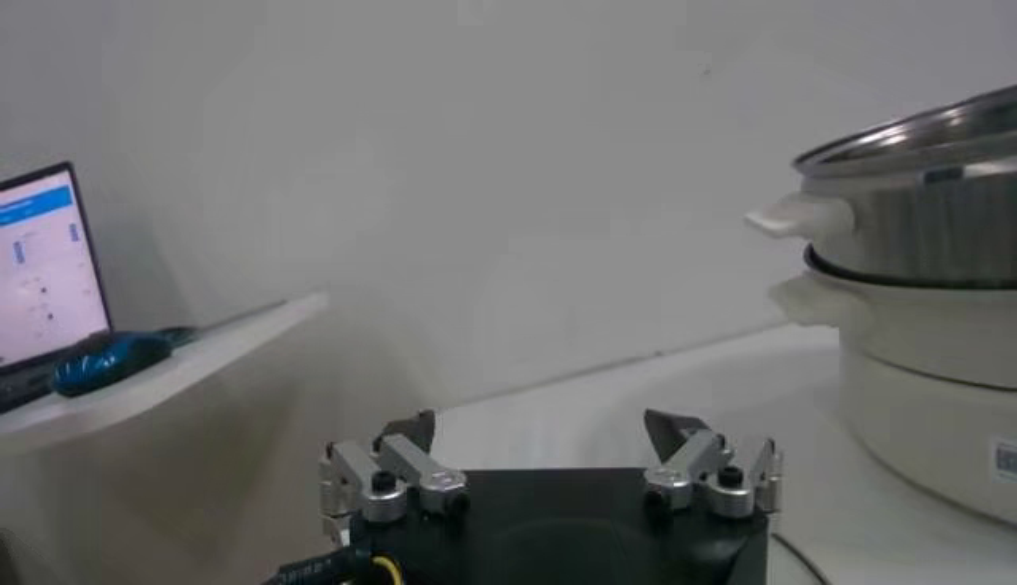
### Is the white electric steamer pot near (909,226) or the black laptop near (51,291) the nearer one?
the white electric steamer pot

